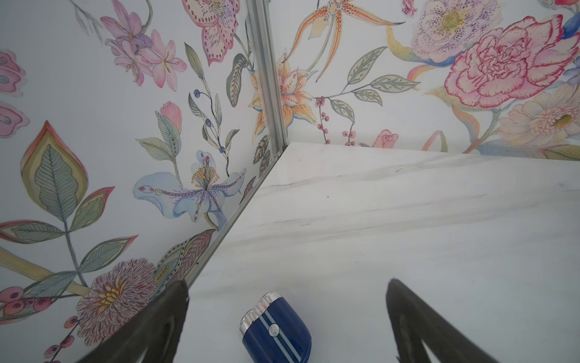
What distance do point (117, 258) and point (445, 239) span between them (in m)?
0.429

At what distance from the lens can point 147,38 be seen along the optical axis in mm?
250

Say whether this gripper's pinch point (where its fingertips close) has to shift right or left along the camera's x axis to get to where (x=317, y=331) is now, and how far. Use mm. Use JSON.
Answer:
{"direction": "right", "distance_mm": 33}

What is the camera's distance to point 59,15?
0.182 meters

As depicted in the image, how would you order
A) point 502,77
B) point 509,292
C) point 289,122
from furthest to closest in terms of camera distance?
point 289,122
point 502,77
point 509,292

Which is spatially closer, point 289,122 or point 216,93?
point 216,93

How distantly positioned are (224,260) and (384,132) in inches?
16.71

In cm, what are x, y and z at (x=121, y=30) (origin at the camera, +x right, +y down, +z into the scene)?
(-18.4, -15.2, 22.5)

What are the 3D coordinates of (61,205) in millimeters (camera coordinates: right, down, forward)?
(-220, 26, 197)

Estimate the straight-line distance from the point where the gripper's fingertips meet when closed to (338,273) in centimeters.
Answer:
19.7

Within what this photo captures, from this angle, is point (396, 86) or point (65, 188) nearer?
point (65, 188)

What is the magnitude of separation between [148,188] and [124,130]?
7.3 cm

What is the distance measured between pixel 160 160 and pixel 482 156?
22.89 inches

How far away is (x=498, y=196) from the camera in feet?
1.073

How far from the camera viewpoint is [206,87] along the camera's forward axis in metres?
0.342

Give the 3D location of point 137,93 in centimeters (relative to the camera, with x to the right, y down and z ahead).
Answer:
(-18.2, -9.5, 24.7)

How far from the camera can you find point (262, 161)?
0.543 m

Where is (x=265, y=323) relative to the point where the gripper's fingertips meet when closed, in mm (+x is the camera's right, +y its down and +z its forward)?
(-22, 86, 107)

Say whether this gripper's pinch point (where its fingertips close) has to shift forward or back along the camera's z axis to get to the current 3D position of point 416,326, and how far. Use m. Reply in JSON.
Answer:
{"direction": "back", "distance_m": 0.021}

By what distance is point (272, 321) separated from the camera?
203 mm

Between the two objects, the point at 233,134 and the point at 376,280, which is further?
the point at 233,134

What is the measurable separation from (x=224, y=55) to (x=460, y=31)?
410 millimetres

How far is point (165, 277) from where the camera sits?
0.308 m

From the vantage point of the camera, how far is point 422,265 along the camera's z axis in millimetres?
260

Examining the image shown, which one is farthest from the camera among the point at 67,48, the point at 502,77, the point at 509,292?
the point at 502,77

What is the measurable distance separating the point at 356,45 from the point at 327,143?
216 millimetres

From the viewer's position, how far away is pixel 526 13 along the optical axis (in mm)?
308
